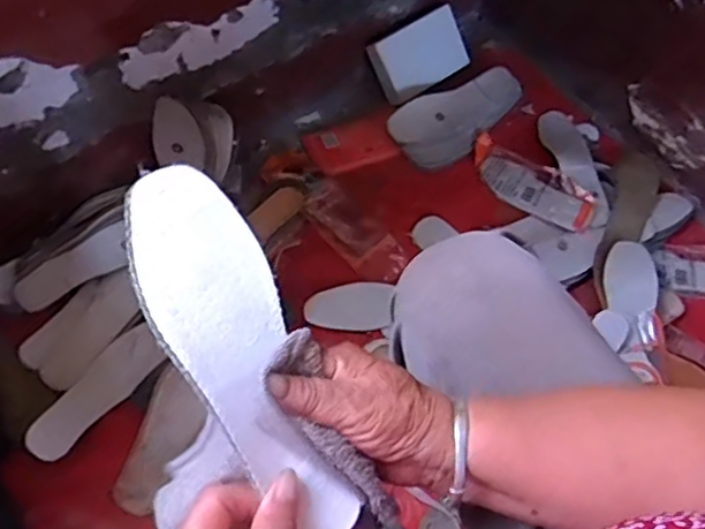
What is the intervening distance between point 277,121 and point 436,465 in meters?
0.815

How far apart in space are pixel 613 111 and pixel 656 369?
441 millimetres

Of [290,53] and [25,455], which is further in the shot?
[290,53]

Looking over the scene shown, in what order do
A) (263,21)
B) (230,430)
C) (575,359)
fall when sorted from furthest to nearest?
1. (263,21)
2. (575,359)
3. (230,430)

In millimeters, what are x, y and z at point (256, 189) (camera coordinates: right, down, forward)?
(-145, -113, 1044)

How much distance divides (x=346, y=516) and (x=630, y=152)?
0.888 meters

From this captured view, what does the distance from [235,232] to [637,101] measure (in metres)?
0.851

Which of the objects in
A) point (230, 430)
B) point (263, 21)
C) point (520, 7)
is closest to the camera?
point (230, 430)

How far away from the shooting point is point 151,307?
36.5 centimetres

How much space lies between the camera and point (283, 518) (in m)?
0.345

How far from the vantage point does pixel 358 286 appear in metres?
0.941

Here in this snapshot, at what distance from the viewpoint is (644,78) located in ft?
3.304

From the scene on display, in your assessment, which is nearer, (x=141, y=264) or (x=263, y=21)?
(x=141, y=264)

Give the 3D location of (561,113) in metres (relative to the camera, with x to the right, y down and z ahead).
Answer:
(0.348, -0.251, 1.139)

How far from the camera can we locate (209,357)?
0.369 meters

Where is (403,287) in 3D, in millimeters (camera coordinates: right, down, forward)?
(37, 17, 492)

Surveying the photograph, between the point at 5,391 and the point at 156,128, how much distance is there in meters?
0.396

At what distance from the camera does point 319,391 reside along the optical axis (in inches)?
14.63

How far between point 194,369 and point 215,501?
0.224 ft

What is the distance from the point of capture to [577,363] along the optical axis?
1.432 ft

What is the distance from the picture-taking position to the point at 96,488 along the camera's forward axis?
2.711 ft

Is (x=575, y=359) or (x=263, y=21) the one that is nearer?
(x=575, y=359)

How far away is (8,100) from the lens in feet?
2.520
